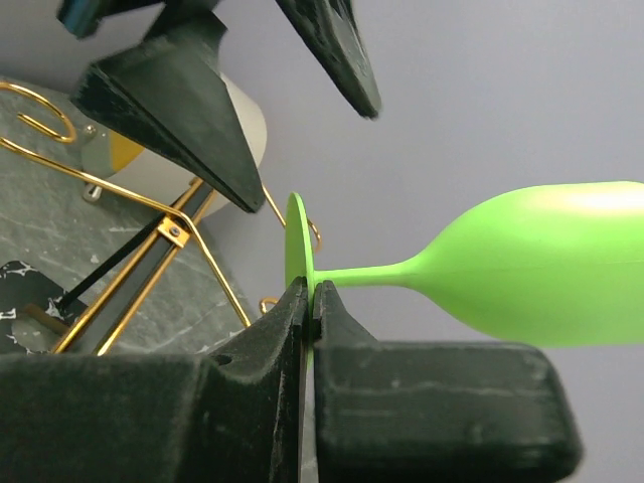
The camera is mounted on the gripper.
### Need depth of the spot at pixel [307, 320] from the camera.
Estimated at 115 millimeters.

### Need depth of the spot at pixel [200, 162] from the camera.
Estimated at 154 millimeters.

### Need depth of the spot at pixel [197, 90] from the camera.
Estimated at 166 millimeters.

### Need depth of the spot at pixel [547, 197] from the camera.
Estimated at 173 millimeters.

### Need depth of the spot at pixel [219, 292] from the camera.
Estimated at 717 millimeters.

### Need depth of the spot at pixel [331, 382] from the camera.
Estimated at 33 millimeters.

